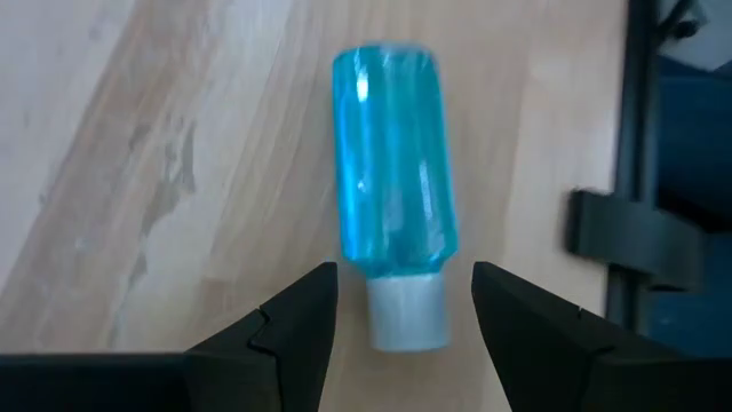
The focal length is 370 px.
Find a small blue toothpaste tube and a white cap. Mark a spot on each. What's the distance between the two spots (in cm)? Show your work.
Small blue toothpaste tube: at (392, 205), depth ≈ 10.4 cm
White cap: at (407, 315), depth ≈ 10.3 cm
Gap across the image ≈ 3.1 cm
Depth gap = 10.4 - 10.3 = 0.1 cm
Total distance = √(gap across the image² + depth gap²) = √(3.1² + 0.1²) = 3.1 cm
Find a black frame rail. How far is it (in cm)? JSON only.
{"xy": [641, 172], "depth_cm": 15.6}
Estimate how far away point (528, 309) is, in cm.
7.5
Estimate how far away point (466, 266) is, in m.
0.132
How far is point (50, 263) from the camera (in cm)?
10.3
